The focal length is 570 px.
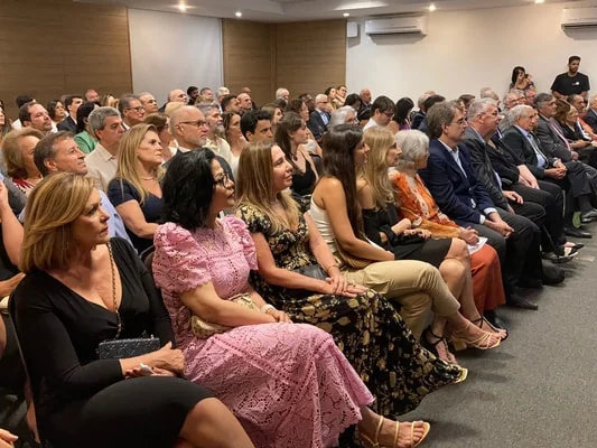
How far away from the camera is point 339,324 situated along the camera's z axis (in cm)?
225

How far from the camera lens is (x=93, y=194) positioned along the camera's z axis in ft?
5.58

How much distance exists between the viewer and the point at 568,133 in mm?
6375

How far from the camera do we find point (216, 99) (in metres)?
10.2

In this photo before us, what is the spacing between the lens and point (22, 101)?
23.5ft

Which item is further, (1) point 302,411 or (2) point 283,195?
(2) point 283,195

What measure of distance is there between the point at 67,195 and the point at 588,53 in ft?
33.5

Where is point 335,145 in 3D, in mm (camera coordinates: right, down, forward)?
(182, -388, 2815)

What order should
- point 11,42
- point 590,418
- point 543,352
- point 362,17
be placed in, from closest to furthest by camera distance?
point 590,418 → point 543,352 → point 11,42 → point 362,17

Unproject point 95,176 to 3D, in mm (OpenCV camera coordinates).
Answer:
(-1181, -277, 3315)

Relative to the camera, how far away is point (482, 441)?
2252 mm

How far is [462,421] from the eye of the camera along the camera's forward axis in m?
2.39

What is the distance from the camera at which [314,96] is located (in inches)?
501

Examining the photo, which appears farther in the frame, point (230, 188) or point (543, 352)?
point (543, 352)

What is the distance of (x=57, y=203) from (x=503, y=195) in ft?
10.9

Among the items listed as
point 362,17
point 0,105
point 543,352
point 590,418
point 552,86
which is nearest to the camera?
point 590,418

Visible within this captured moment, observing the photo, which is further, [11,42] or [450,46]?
[450,46]

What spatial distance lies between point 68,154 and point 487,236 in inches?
94.3

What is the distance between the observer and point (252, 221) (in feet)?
7.71

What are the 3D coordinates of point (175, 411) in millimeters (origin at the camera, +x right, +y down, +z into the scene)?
(-327, 498, 1514)

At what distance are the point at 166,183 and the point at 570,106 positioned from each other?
5.63m

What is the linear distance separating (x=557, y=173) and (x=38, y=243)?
4.61 meters

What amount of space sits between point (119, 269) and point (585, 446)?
1.88 meters
